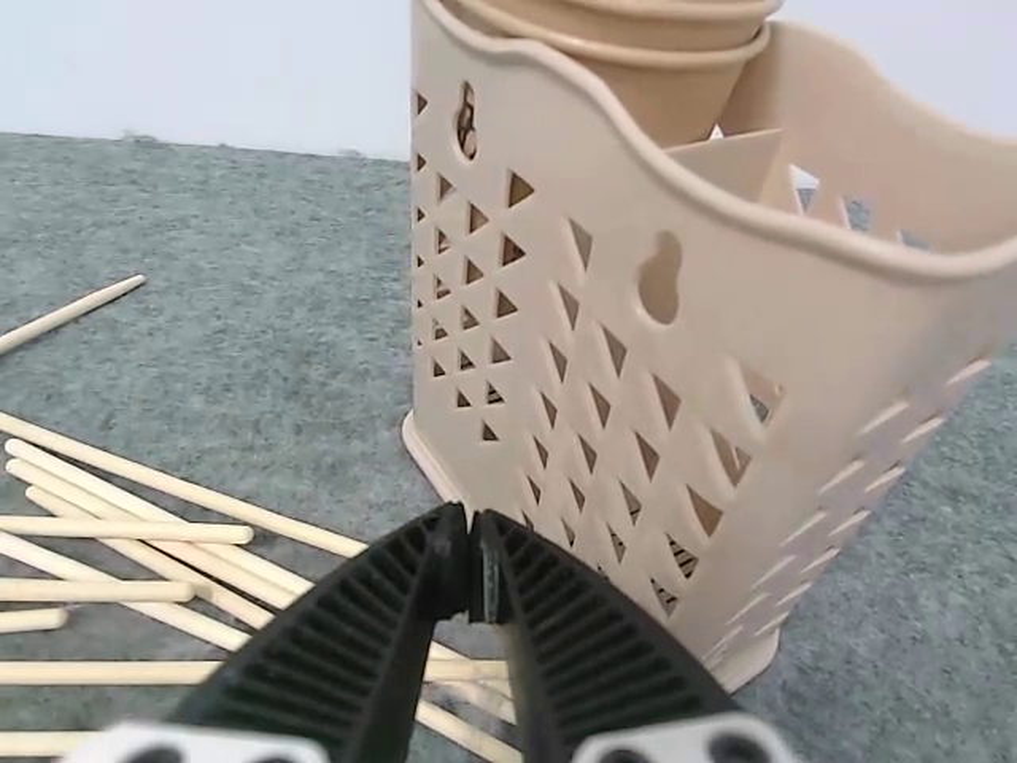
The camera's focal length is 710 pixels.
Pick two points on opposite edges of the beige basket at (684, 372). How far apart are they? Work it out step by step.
Actual size ≈ 15.0 cm
Opposite edges: (415, 332), (982, 371)
Apparent size = √((982 − 415)² + (371 − 332)²) = 568 px
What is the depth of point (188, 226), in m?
0.347
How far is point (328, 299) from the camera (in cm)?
32.0
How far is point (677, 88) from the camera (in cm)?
15.1
